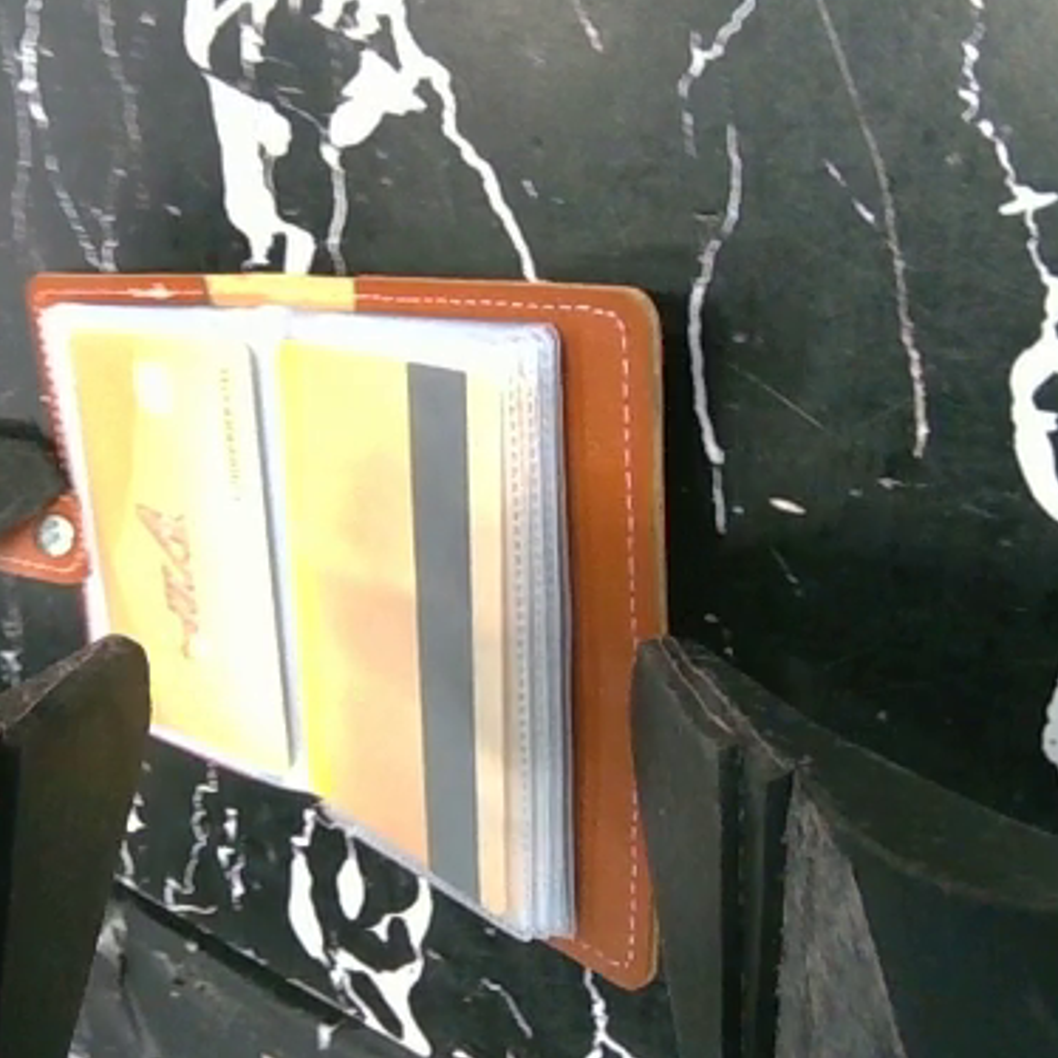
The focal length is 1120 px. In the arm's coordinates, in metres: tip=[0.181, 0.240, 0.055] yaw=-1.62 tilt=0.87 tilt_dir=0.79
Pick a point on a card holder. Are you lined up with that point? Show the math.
Card holder: at (609, 589)
Spot straight below the gripper: (477, 612)
Gap right in the picture ~ 0.017 m
Gap up in the picture ~ 0.006 m
Picture right, in the arm's axes = (cos(yaw), sin(yaw)) = (cos(-1.62), sin(-1.62)) = (-0.049, -0.999)
Picture up, in the arm's axes = (-sin(yaw), cos(yaw)) = (0.999, -0.049)
Move = gap right * picture right + gap up * picture up = 0.017 * (-0.049, -0.999) + 0.006 * (0.999, -0.049) = (0.005, -0.017) m
Target = tip + move = (0.181, 0.240) + (0.005, -0.017) = (0.186, 0.223) m
Distance to move = sqrt(0.005**2 + (-0.017)**2) = 0.018 m
Lined up (within 0.02 m)? 0.018 < 0.02, so yes
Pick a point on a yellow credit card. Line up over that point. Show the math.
Yellow credit card: at (165, 405)
Spot straight below the gripper: (477, 612)
Gap right in the picture ~ -0.077 m
Gap up in the picture ~ 0.018 m
Picture right, in the arm's axes = (cos(yaw), sin(yaw)) = (cos(-1.62), sin(-1.62)) = (-0.049, -0.999)
Picture up, in the arm's axes = (-sin(yaw), cos(yaw)) = (0.999, -0.049)
Move = gap right * picture right + gap up * picture up = -0.077 * (-0.049, -0.999) + 0.018 * (0.999, -0.049) = (0.022, 0.076) m
Target = tip + move = (0.181, 0.240) + (0.022, 0.076) = (0.203, 0.316) m
Distance to move = sqrt(0.022**2 + 0.076**2) = 0.079 m
Lined up before moving (within 0.02 m)? 0.079 >= 0.02, so no
